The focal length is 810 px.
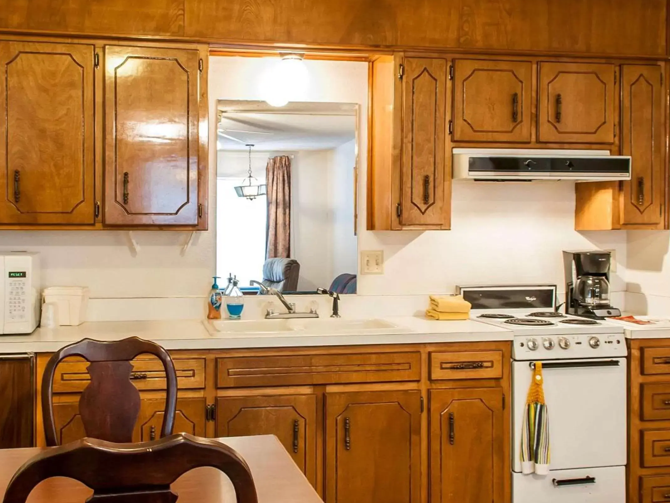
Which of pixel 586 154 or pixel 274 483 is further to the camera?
pixel 586 154

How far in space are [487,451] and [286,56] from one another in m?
2.01

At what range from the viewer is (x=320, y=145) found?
3.98 metres

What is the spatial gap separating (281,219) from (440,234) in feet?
2.64

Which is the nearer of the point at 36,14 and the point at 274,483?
the point at 274,483

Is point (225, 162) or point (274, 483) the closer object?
point (274, 483)

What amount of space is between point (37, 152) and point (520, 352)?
2216 mm

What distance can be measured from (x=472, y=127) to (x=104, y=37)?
5.50 ft

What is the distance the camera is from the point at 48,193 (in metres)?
3.39

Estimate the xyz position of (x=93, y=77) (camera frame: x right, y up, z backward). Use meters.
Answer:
(-1.03, 0.74, -3.43)

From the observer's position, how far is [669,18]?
3.92 m

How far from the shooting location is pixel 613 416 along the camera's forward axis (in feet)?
11.7

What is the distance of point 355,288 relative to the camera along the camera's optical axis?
4011mm

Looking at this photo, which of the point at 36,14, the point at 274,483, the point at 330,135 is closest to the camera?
the point at 274,483

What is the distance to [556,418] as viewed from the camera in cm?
349

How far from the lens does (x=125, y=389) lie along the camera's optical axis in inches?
93.0

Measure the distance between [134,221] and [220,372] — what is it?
0.77 metres

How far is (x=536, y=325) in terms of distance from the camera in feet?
11.8

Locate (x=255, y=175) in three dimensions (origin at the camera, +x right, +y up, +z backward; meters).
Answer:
(-0.38, 0.37, -3.92)

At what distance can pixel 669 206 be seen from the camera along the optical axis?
3953 millimetres

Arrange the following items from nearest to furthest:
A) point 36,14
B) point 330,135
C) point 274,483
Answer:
1. point 274,483
2. point 36,14
3. point 330,135

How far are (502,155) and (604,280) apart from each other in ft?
3.02

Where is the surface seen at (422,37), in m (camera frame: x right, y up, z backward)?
(0.40, 0.97, -3.67)
